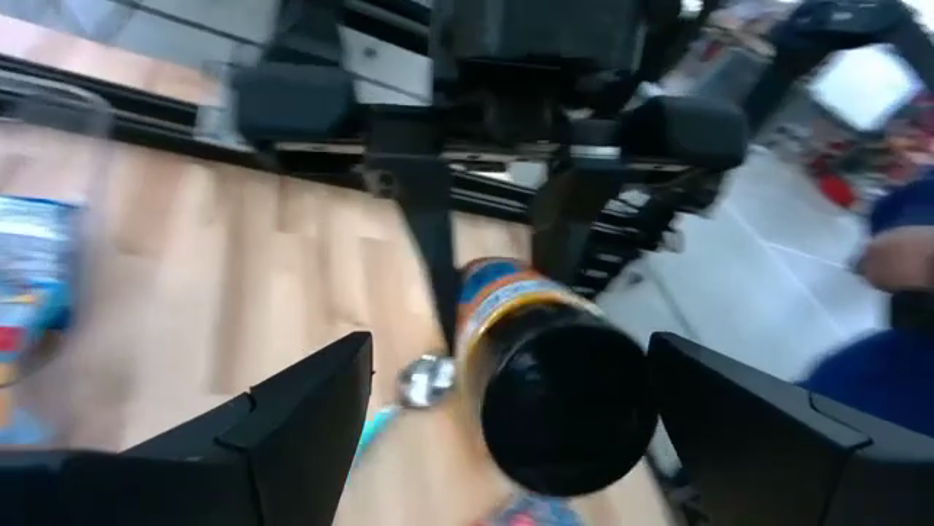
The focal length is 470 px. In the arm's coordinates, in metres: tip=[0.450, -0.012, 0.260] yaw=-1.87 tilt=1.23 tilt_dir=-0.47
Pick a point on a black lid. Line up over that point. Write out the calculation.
Black lid: pixel (562, 402)
Going straight down, the gripper lands at: (514, 350)
Gap right in the picture ≈ 0.011 m
Gap up in the picture ≈ -0.010 m
Picture right, in the arm's axes = (cos(yaw), sin(yaw)) = (cos(-1.87), sin(-1.87)) = (-0.295, -0.956)
Picture up, in the arm's axes = (-sin(yaw), cos(yaw)) = (0.956, -0.295)
Move = gap right × picture right + gap up × picture up = 0.011 × (-0.295, -0.956) + (-0.010) × (0.956, -0.295) = (-0.013, -0.008) m
Target = tip + move = (0.450, -0.012) + (-0.013, -0.008) = (0.437, -0.020) m
Length of the move = √((-0.013)² + (-0.008)²) = 0.015 m
Lined up before the move (within 0.02 m)? 0.015 < 0.02, so yes
